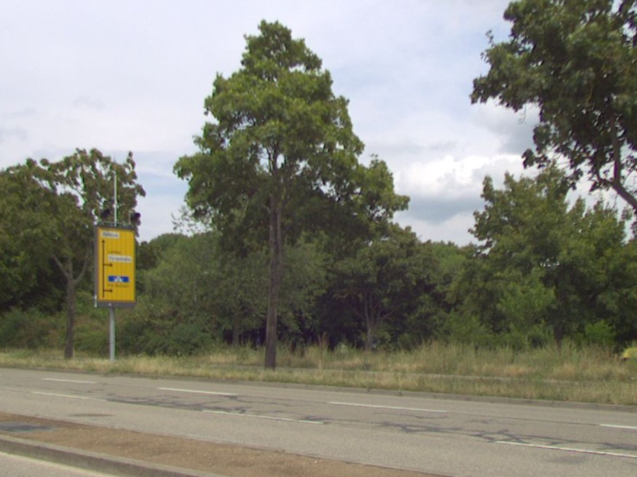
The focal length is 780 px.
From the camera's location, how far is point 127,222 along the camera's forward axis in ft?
108

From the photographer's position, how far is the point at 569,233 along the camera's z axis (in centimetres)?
3754

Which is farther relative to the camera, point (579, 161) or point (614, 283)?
point (614, 283)

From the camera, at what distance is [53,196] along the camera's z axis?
105 ft

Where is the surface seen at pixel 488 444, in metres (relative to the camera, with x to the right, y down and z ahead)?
(2.40, 2.83, 10.81)

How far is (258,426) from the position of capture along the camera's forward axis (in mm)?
12706

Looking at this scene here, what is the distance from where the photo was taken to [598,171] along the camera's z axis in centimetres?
1805

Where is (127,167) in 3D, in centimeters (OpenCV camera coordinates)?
(-816, -288, 3312)

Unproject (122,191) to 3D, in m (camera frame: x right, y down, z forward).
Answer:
(-8.27, -1.89, 32.76)

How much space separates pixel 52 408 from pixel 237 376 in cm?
1158

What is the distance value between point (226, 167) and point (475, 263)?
22.8m

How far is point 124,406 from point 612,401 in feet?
34.7

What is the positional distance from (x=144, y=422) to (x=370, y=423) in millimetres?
3989

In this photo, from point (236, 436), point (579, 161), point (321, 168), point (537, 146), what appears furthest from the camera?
point (321, 168)

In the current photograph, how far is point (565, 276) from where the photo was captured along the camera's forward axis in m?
38.5

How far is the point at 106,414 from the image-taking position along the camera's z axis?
14770 mm

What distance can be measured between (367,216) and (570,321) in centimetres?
1701

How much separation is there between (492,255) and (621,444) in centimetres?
3414

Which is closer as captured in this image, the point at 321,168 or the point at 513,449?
the point at 513,449

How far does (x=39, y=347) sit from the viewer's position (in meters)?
45.4

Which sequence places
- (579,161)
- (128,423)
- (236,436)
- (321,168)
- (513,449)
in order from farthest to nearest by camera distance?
(321,168) → (579,161) → (128,423) → (236,436) → (513,449)

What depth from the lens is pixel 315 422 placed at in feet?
45.0

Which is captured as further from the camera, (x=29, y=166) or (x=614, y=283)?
(x=614, y=283)
